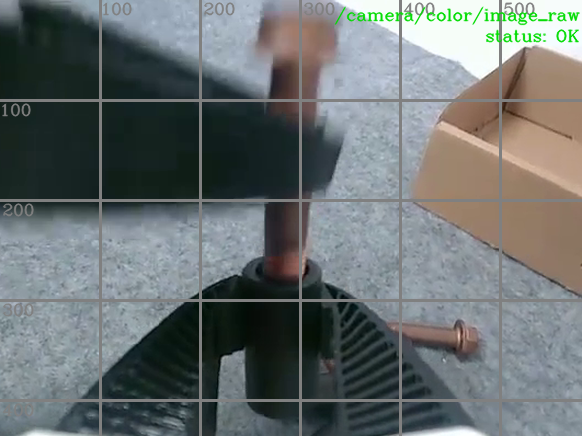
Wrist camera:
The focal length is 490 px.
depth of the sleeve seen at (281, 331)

Around 121 mm.

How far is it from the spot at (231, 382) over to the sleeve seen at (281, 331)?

Around 142 mm.

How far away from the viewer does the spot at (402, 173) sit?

Around 378 mm.

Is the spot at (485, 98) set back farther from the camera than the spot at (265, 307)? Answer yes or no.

Yes.

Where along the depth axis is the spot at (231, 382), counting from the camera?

Around 250 mm.

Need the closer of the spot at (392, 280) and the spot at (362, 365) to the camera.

The spot at (362, 365).

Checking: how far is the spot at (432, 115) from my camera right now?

Around 441 mm.

